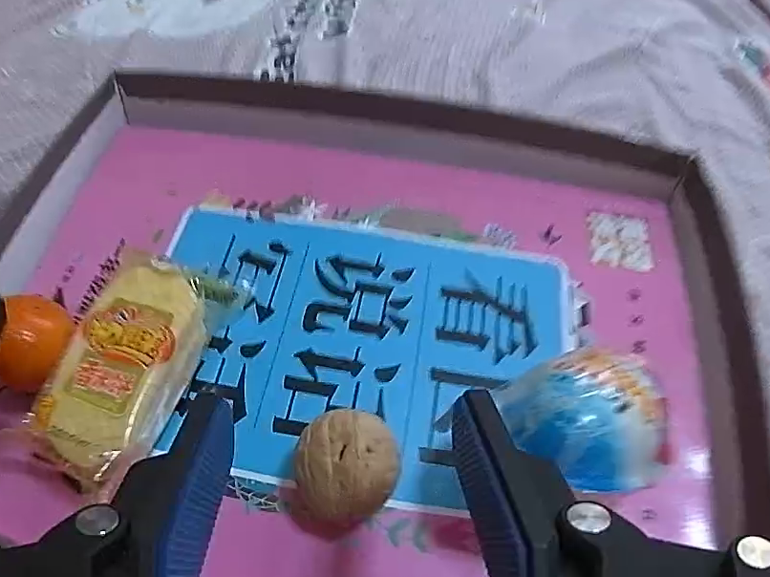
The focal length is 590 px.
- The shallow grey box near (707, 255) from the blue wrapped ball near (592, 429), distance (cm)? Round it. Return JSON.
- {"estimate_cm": 14}
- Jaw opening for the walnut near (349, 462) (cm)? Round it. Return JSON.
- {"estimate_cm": 3}
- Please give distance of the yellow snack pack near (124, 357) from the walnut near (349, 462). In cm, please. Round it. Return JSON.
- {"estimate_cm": 8}
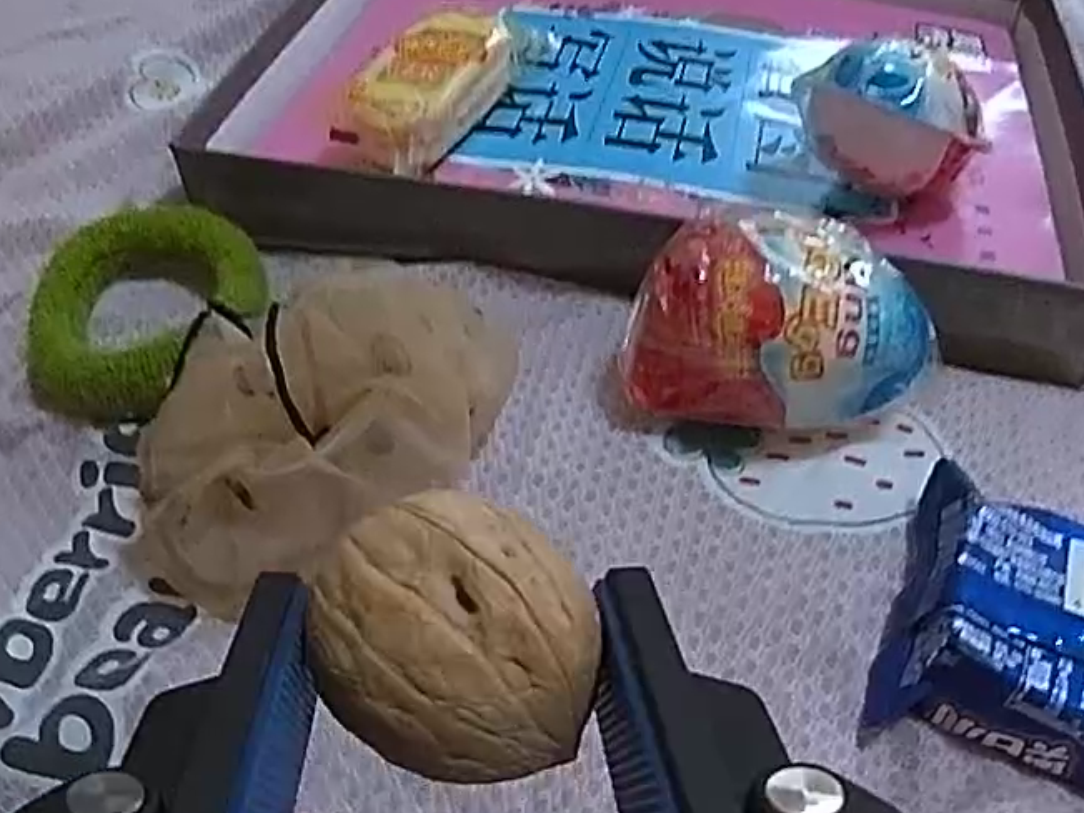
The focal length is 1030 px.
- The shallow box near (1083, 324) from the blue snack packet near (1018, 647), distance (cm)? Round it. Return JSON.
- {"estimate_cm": 12}
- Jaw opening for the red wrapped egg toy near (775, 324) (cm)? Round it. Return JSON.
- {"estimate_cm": 5}
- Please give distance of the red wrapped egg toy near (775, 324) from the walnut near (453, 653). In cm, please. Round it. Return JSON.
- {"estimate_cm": 15}
